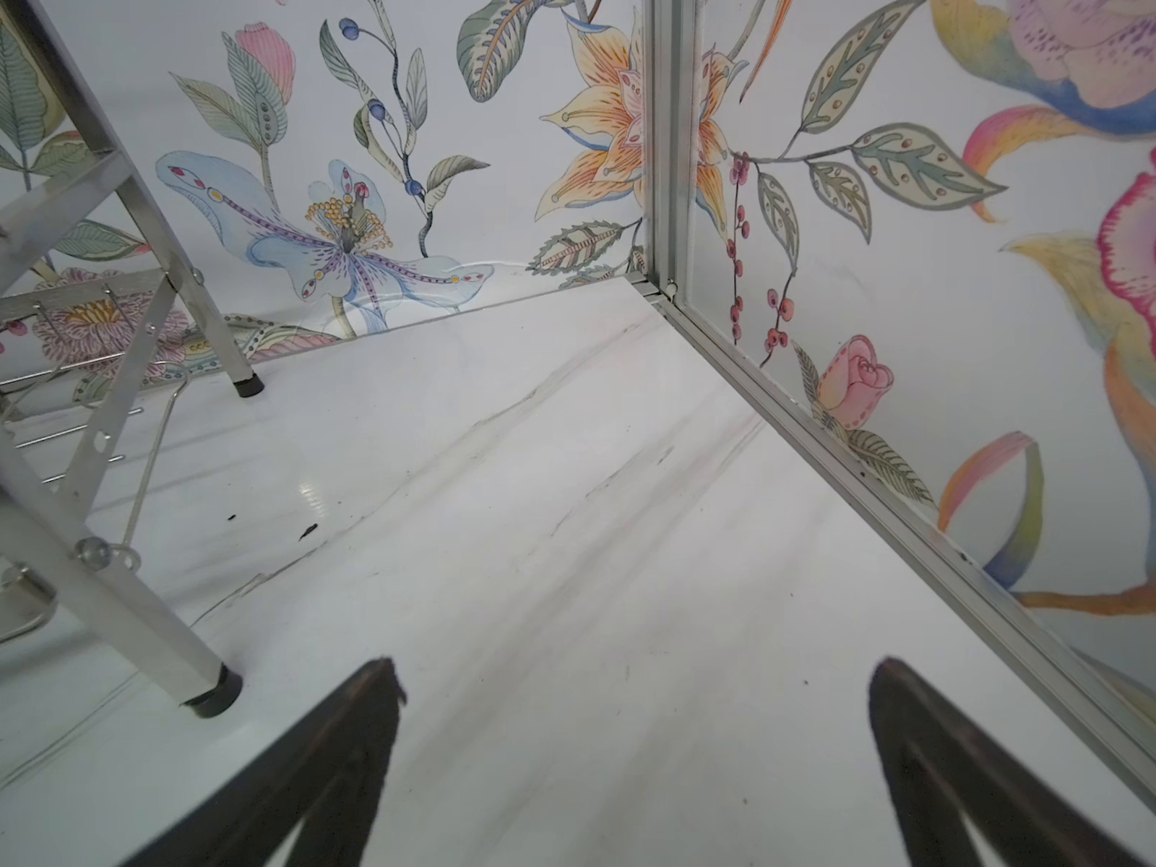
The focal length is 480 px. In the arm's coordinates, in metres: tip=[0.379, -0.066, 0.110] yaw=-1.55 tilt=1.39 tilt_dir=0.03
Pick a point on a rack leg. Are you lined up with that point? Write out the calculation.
Rack leg: at (206, 698)
Going straight down, the gripper lands at: (636, 848)
Gap right in the picture ≈ -0.163 m
Gap up in the picture ≈ 0.043 m
Picture right, in the arm's axes = (cos(yaw), sin(yaw)) = (cos(-1.55), sin(-1.55)) = (0.021, -1.000)
Picture up, in the arm's axes = (-sin(yaw), cos(yaw)) = (1.000, 0.021)
Move = gap right · picture right + gap up · picture up = -0.163 · (0.021, -1.000) + 0.043 · (1.000, 0.021) = (0.040, 0.164) m
Target = tip + move = (0.379, -0.066) + (0.040, 0.164) = (0.419, 0.098) m
Length of the move = √(0.040² + 0.164²) = 0.169 m
Lined up (within 0.02 m)? 0.169 ≥ 0.02, so no
